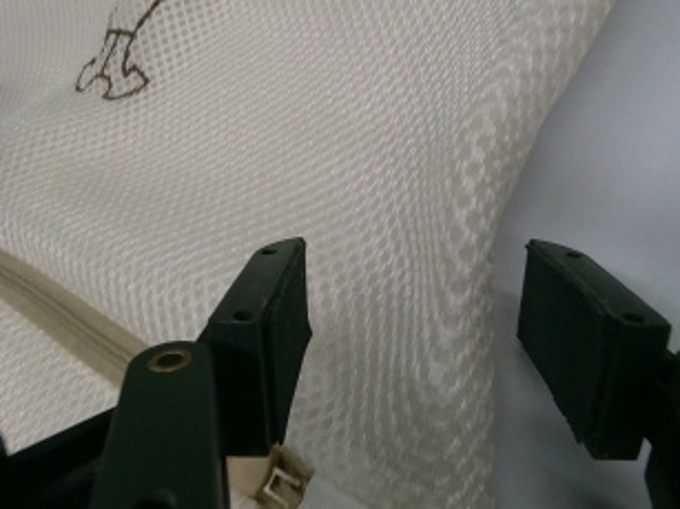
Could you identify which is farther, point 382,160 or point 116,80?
point 116,80

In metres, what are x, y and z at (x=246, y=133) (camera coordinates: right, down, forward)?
(-0.032, -0.043, 0.173)

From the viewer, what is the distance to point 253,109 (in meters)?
0.176

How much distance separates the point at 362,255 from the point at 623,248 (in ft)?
0.229

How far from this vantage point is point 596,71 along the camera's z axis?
137 mm

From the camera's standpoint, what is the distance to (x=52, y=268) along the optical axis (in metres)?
0.176

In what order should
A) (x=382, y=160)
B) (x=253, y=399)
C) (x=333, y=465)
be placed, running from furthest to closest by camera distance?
(x=382, y=160) > (x=333, y=465) > (x=253, y=399)

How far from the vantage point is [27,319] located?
17.3 cm

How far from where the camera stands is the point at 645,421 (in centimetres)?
6.9

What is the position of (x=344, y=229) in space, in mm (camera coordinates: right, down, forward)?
(1, -7, 131)

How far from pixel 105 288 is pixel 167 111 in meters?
0.076

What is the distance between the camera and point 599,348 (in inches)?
2.64

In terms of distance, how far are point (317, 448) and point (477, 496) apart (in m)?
0.035

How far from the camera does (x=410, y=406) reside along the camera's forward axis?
0.306ft

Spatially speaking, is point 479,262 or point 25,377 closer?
point 479,262

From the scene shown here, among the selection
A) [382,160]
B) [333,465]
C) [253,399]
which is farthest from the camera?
[382,160]

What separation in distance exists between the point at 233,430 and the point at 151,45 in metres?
0.202

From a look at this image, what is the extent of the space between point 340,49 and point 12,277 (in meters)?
0.144

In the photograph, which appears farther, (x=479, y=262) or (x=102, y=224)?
(x=102, y=224)

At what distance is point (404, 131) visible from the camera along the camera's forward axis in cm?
13.6

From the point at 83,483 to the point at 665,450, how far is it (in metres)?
0.081

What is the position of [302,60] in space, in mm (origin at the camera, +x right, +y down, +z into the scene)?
(-13, -69, 173)

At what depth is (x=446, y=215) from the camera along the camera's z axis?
100 mm
